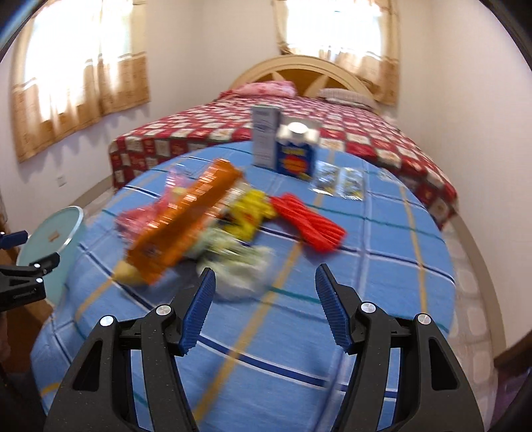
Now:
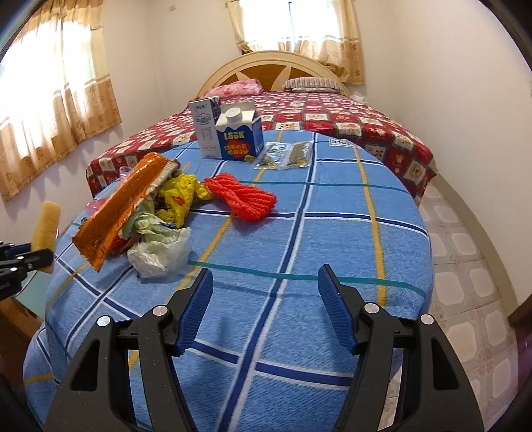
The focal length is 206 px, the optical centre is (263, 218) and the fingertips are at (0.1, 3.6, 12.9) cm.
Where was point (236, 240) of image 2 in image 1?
[309, 270]
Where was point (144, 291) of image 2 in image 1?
[216, 314]
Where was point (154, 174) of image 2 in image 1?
[227, 187]
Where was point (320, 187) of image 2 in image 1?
[375, 224]
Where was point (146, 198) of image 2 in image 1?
[218, 213]
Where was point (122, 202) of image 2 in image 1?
[186, 213]
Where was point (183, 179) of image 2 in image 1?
[252, 195]
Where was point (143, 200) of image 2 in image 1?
[215, 215]
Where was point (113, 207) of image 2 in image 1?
[178, 217]
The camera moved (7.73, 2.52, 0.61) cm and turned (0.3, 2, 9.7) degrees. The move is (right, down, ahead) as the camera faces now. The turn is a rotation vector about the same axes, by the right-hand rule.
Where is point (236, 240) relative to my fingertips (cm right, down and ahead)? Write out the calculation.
Same point in image 1: (309, 270)
Lens distortion: small
Without the rotation = (309, 270) rotated by (-0.3, -2, -9.7) degrees = (310, 263)
Disparity in x = 310 - 236 = 74 px
Pixels from centre = 310 - 263 = 47 px
Depth = (focal length * move right - pixels from centre * move ahead) / disparity = (206 * 7.73 - 47 * 0.61) / 74 = (1592.38 - 28.67) / 74 = 1563.71 / 74 = 21.1 cm
Right of the camera = (x - centre x) * depth / focal length = (236 - 263) * 21.1 / 206 = -2.8 cm
Down from the camera = (y - centre y) * depth / focal length = (240 - 218) * 21.1 / 206 = 2.3 cm
From the fingertips = (right, down, depth) - fingertips = (-2.8, 2.3, 21.1) - (0.1, 3.6, 12.9) = (-2.9, -1.3, 8.2) cm
Between the fingers? no
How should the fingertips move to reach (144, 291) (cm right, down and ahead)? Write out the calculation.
Same point in image 1: (216, 314)
Lens distortion: too large to triangulate
Depth ≈ 16.0 cm
Right of the camera ≈ -11.0 cm
Down from the camera ≈ 6.9 cm
From the fingertips = (right, down, depth) - fingertips = (-11.0, 6.9, 16.0) - (0.1, 3.6, 12.9) = (-11.1, 3.3, 3.1) cm
Between the fingers? no
